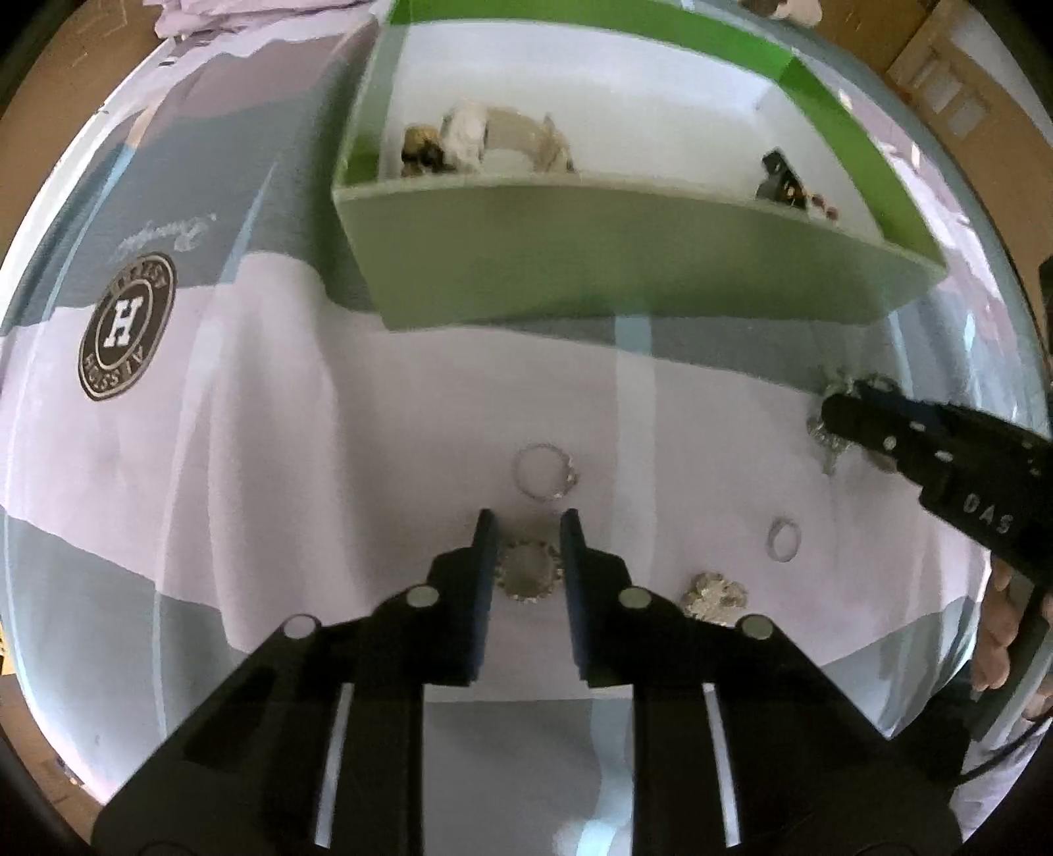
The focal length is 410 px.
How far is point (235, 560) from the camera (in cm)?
9.4
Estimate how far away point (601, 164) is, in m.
0.172
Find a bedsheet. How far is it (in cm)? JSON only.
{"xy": [277, 461], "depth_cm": 10.6}
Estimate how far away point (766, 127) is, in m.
0.211
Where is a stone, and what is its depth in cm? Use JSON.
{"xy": [543, 471], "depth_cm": 13.4}
